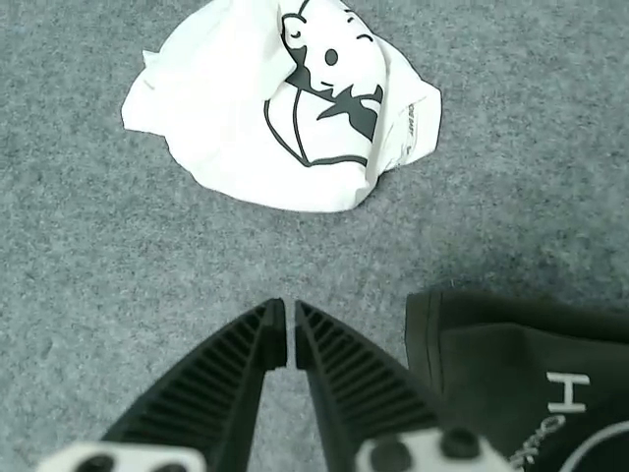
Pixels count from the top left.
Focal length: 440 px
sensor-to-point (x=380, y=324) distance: 27 centimetres
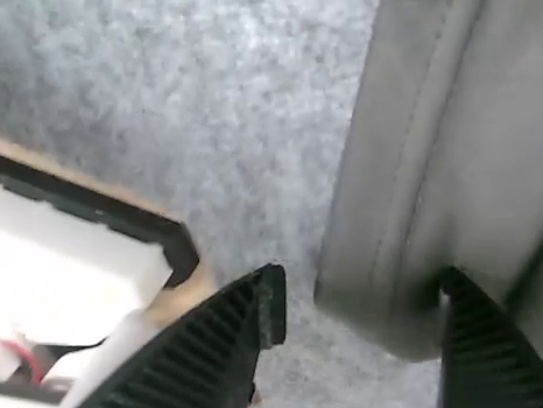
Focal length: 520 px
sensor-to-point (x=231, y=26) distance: 11 centimetres
